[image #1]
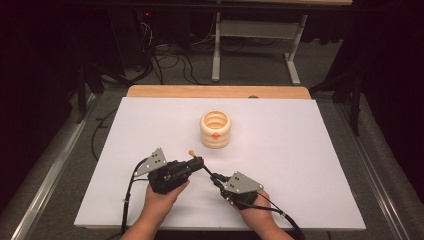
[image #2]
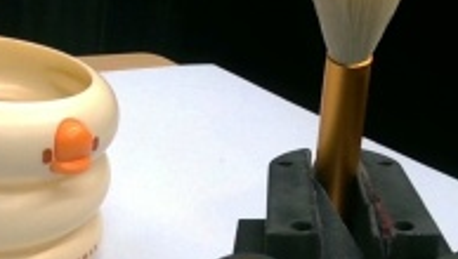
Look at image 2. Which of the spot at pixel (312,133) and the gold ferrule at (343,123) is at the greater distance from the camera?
The spot at pixel (312,133)
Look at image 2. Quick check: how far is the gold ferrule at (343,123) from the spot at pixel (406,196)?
2 centimetres
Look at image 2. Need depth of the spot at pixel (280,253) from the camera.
8 centimetres
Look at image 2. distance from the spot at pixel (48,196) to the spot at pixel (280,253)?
16 centimetres
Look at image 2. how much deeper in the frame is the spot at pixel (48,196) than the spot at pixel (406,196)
12 centimetres
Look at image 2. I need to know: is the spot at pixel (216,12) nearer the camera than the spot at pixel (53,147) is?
No
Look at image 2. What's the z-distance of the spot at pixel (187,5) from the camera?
164 centimetres
